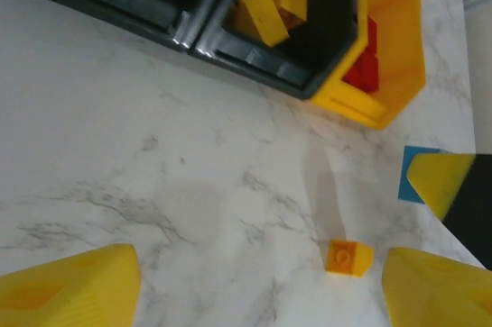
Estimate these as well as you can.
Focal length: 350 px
the yellow-orange bin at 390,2 horizontal side vs hand - Right.
range to the yellow brick at 257,20 from gripper tips - 219 millimetres.
the yellow-orange bin camera depth - 391 millimetres.
